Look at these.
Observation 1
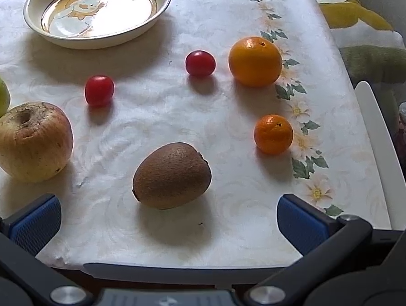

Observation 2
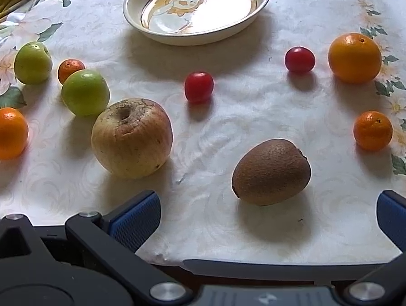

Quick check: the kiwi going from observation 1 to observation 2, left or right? right
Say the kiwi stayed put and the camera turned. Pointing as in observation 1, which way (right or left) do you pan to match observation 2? left
